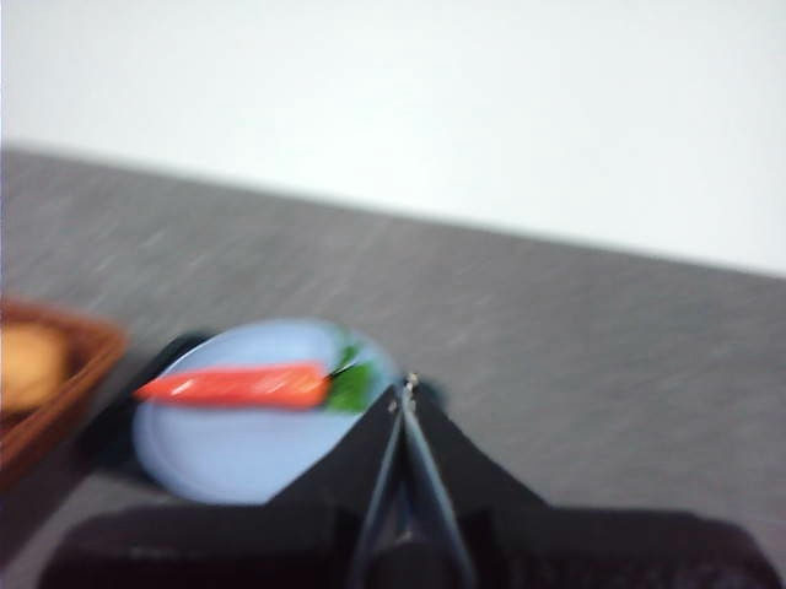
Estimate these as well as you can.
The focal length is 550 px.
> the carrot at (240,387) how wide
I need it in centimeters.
That'd be about 3.3 cm.
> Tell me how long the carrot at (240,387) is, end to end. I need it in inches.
It comes to about 5.5 in.
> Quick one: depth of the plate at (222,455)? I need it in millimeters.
423 mm or so.
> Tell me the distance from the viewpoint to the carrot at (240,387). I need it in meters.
The depth is 0.434 m.
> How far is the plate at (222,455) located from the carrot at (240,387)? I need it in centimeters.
Roughly 5.2 cm.
